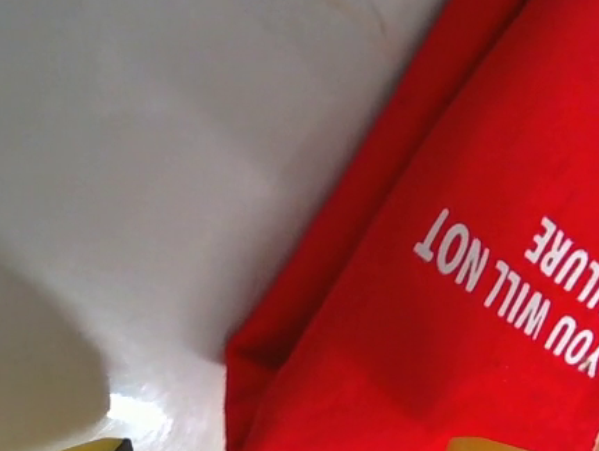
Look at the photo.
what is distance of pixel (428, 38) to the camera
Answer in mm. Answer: 93 millimeters
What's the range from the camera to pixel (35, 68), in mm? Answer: 70 millimeters
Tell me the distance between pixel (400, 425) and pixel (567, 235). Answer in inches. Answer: 2.1 inches
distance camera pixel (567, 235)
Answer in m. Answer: 0.117 meters
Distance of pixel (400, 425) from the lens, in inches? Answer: 4.3 inches
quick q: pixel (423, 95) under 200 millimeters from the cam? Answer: yes
